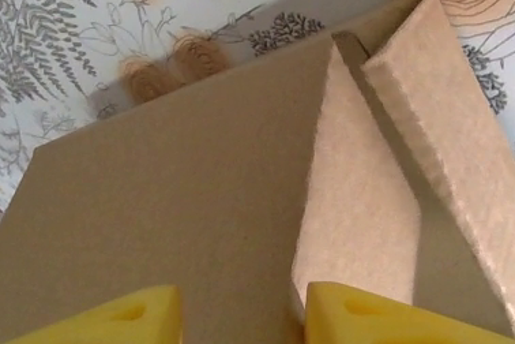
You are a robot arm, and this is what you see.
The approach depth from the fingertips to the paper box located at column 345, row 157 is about 1.5 inches.
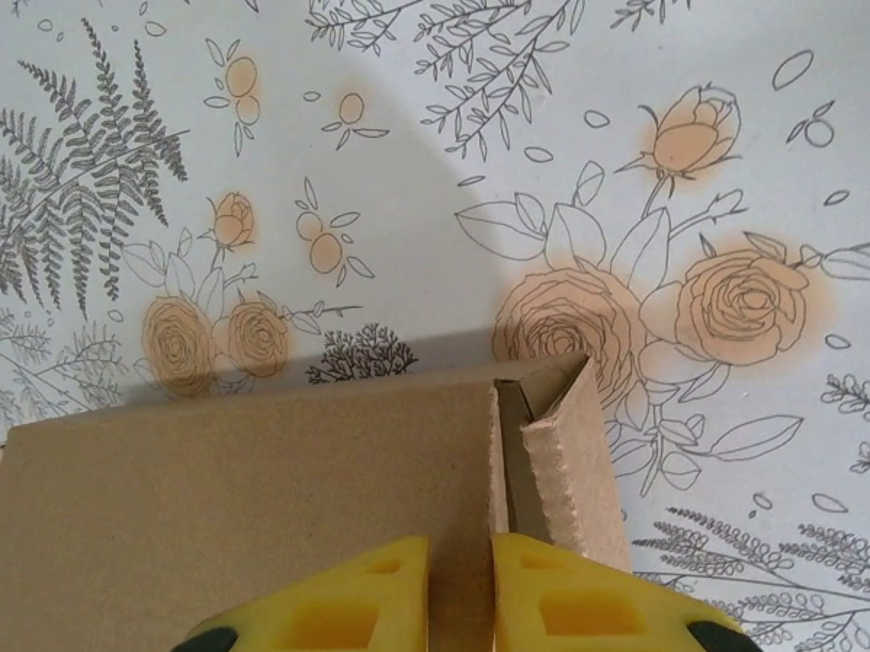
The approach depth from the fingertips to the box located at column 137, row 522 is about 1.7 inches.
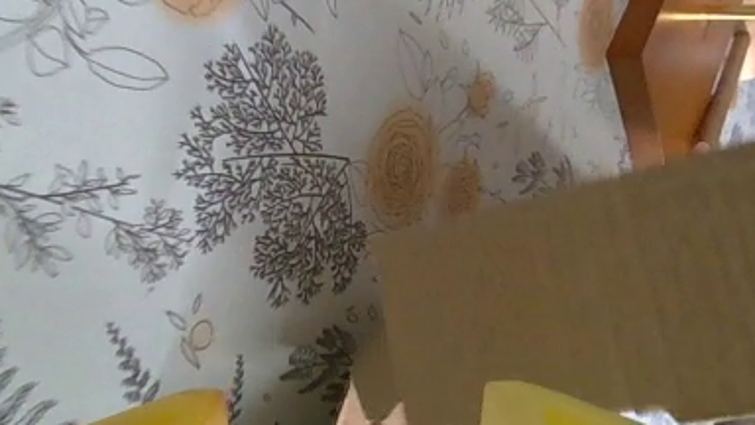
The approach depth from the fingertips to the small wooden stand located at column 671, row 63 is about 12.8 inches.
